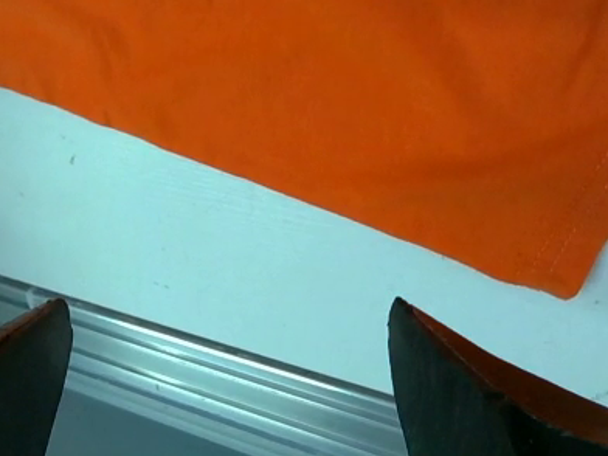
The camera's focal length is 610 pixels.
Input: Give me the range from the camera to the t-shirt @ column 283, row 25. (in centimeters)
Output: The t-shirt @ column 283, row 25 sits about 25.5 centimeters away.
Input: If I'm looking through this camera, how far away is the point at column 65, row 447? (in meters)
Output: Around 0.516 meters.
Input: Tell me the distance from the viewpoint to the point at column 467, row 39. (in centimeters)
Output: That's 23.3 centimeters.
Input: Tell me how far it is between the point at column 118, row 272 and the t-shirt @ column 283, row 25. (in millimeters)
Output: Looks like 198 millimeters.
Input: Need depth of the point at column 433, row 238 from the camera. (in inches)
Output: It's roughly 11.0 inches from the lens.
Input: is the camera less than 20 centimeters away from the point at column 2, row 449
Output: Yep
